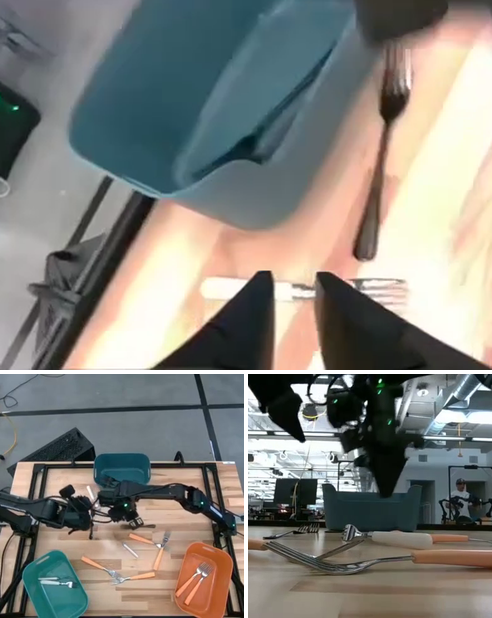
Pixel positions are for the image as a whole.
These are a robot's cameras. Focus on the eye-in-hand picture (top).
Compute the distance from the fingertips to the dark fork at (392, 106). Use cm. A rough figure will do. Just the number. -> 26
Please estimate the fingertips' distance from the white-handled fork at (290, 288). Use cm. A rough figure will do. Just the number. -> 21
